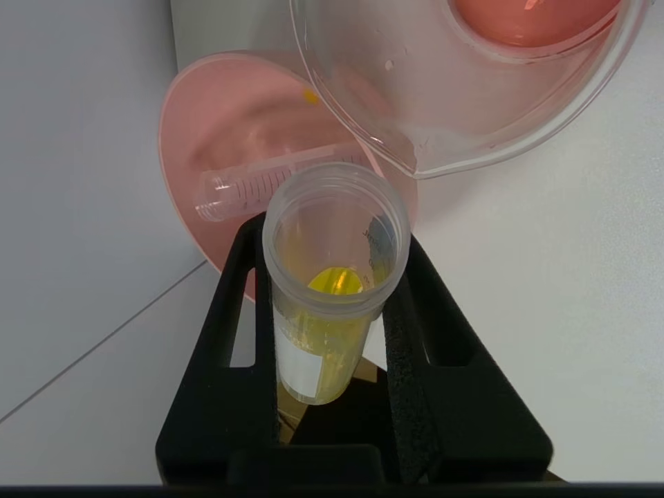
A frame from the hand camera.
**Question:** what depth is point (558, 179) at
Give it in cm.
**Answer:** Estimated at 21.6 centimeters.

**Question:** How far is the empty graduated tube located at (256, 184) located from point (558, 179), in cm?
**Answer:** About 15.3 centimeters.

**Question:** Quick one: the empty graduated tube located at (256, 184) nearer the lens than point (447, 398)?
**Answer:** No.

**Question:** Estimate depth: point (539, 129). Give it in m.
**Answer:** It's about 0.108 meters away.

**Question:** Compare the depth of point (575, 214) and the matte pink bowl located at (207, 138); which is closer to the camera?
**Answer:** Going with point (575, 214).

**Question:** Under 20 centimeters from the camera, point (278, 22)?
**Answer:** No.

